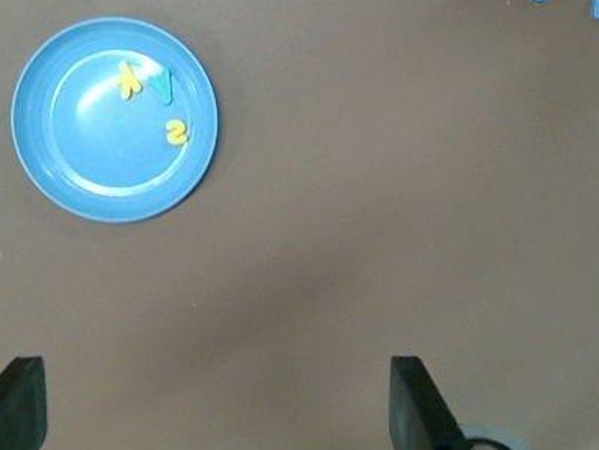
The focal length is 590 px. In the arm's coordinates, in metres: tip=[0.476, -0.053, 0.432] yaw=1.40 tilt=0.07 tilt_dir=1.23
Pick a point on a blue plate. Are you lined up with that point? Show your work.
Blue plate: pixel (112, 110)
Going straight down, the gripper lands at: (218, 167)
Error right in the image ≈ -0.104 m
Error up in the image ≈ 0.060 m
Image right, in the arm's axes = (cos(yaw), sin(yaw)) = (cos(1.40), sin(1.40)) = (0.170, 0.985)
Image up, in the arm's axes = (-sin(yaw), cos(yaw)) = (-0.985, 0.170)
Move = error right · image right + error up · image up = -0.104 · (0.170, 0.985) + 0.060 · (-0.985, 0.170) = (-0.077, -0.092) m
Target = tip + move = (0.476, -0.053) + (-0.077, -0.092) = (0.399, -0.145) m
Distance to move = √((-0.077)² + (-0.092)²) = 0.120 m
Lined up (within 0.02 m)? 0.120 ≥ 0.02, so no
